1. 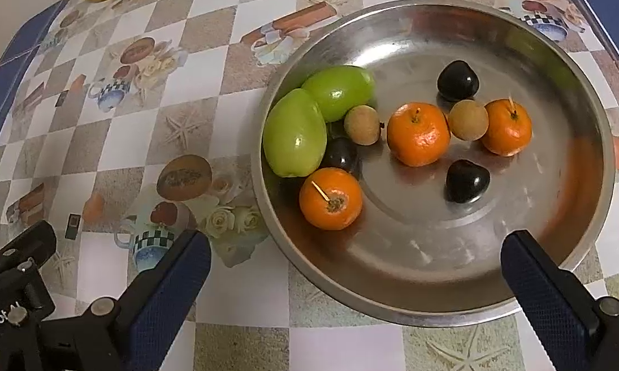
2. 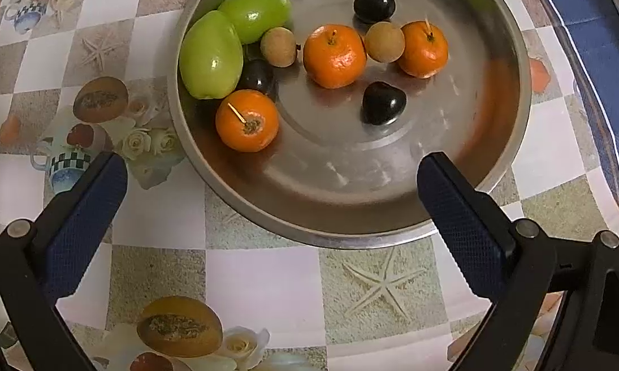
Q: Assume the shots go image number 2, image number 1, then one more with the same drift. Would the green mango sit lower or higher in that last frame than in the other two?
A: lower
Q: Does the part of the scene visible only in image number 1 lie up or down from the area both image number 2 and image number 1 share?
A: up
